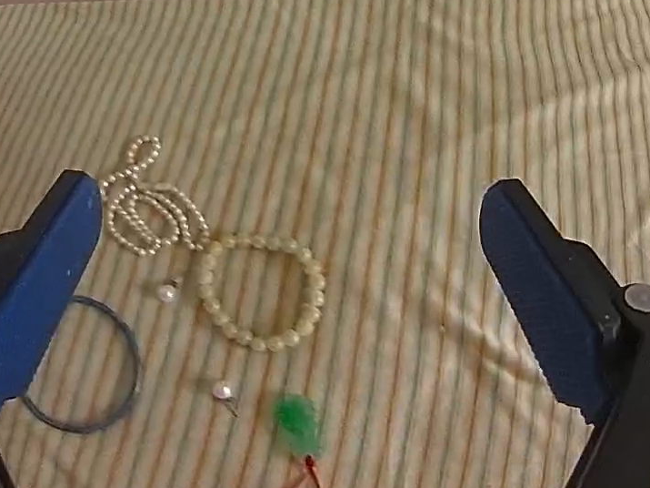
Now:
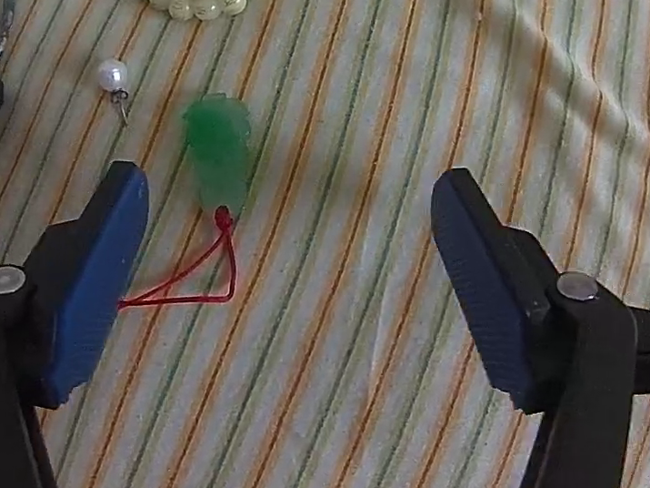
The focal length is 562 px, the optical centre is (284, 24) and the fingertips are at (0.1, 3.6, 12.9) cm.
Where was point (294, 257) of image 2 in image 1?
[351, 473]
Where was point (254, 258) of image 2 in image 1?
[328, 478]
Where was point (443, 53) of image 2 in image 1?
[422, 352]
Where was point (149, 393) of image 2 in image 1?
out of view
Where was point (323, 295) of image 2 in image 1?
out of view
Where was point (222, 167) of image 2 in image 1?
[302, 434]
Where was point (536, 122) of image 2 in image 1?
[482, 380]
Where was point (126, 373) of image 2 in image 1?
out of view
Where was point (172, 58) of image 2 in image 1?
[258, 375]
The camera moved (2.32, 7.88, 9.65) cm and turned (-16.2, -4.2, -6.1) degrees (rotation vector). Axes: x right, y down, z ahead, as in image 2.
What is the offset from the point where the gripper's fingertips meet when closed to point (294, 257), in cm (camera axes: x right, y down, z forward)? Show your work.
Same point in image 1: (351, 473)
Lens distortion: large, but it has little effect on this depth
Corrected for the turn = (351, 473) rotated by (16.2, 4.2, 6.1) degrees = (346, 264)
Parallax in x = 346 - 294 = 52 px
Pixels from centre = 346 - 284 = 62 px
Depth = (focal length * move right - pixels from centre * move ahead) / parallax = (562 * 2.32 - 62 * 9.65) / 52 = (1303.84 - 598.3) / 52 = 705.54 / 52 = 13.6 cm
Right of the camera: about 0.2 cm
Down from the camera: about 5.9 cm
From the fingertips = (right, down, depth) - fingertips = (0.2, 5.9, 13.6) - (0.1, 3.6, 12.9) = (0.1, 2.3, 0.7) cm
Between the fingers? no
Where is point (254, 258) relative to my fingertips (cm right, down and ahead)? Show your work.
Same point in image 1: (328, 478)
Lens distortion: large, but it has little effect on this depth
Corrected for the turn = (328, 478) rotated by (16.2, 4.2, 6.1) degrees = (326, 265)
Parallax in x = 326 - 254 = 72 px
Pixels from centre = 326 - 284 = 42 px
Depth = (focal length * move right - pixels from centre * move ahead) / parallax = (562 * 2.32 - 42 * 9.65) / 72 = (1303.84 - 405.3) / 72 = 898.54 / 72 = 12.5 cm
Right of the camera: about -0.7 cm
Down from the camera: about 5.5 cm
From the fingertips = (right, down, depth) - fingertips = (-0.7, 5.5, 12.5) - (0.1, 3.6, 12.9) = (-0.8, 1.9, -0.4) cm
Between the fingers? maybe
